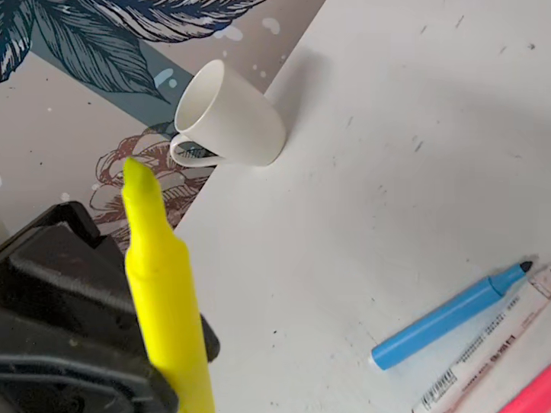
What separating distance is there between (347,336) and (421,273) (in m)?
0.074

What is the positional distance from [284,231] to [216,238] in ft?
0.385

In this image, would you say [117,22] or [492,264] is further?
[117,22]

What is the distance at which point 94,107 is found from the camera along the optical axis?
2.127 ft

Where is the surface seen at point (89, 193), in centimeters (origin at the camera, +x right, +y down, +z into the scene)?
(-24.1, -1.8, 69.2)

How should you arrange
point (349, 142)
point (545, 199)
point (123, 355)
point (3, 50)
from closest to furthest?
point (123, 355)
point (545, 199)
point (349, 142)
point (3, 50)

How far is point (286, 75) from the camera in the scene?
0.627 m

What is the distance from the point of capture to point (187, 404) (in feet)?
0.484

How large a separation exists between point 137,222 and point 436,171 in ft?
1.040

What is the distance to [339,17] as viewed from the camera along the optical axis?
59.0 cm

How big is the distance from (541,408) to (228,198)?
409 mm

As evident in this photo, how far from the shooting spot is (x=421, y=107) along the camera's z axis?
16.94 inches

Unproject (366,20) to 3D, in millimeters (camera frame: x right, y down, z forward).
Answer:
(101, -191, 545)

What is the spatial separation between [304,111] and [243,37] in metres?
0.180

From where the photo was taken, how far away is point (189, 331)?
0.440 ft

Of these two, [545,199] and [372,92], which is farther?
[372,92]

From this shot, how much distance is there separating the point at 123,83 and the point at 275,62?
0.676ft

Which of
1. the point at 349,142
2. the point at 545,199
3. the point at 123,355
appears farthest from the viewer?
the point at 349,142

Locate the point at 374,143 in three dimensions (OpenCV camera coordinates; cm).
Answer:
(9.1, -5.4, 45.7)

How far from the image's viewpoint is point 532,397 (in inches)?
10.53

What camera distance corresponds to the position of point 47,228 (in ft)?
0.652

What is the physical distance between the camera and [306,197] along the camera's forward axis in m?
0.500
